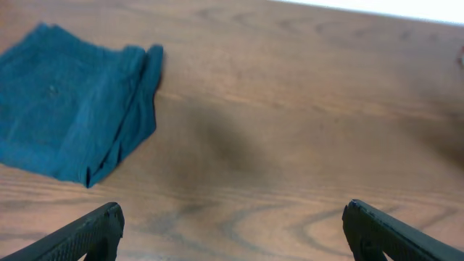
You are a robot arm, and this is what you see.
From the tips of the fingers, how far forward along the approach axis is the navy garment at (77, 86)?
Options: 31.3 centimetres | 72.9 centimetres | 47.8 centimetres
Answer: 31.3 centimetres
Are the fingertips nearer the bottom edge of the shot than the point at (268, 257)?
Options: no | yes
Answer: no
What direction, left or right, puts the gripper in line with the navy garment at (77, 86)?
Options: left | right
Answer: left
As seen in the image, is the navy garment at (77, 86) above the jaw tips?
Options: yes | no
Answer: yes
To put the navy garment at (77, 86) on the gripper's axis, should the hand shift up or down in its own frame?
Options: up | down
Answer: down
